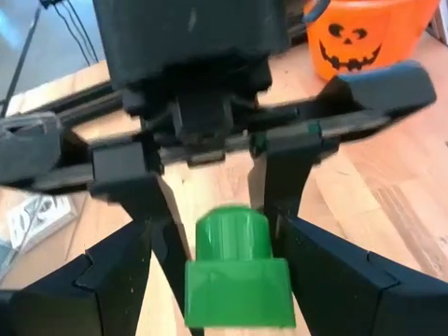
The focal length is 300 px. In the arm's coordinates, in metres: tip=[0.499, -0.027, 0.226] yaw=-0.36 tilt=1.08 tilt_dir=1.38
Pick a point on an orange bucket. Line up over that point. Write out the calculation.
Orange bucket: pixel (365, 33)
Where the gripper would land: (212, 224)
Error right in the picture ≈ 0.156 m
Error up in the picture ≈ 0.263 m
Picture right, in the arm's axes = (cos(yaw), sin(yaw)) = (cos(-0.36), sin(-0.36)) = (0.936, -0.352)
Picture up, in the arm's axes = (-sin(yaw), cos(yaw)) = (0.352, 0.936)
Move = error right × picture right + error up × picture up = 0.156 × (0.936, -0.352) + 0.263 × (0.352, 0.936) = (0.239, 0.191) m
New position = tip + move = (0.499, -0.027) + (0.239, 0.191) = (0.738, 0.164) m
Length of the move = √(0.239² + 0.191²) = 0.306 m
Lined up already (within 0.02 m)? 0.306 ≥ 0.02, so no
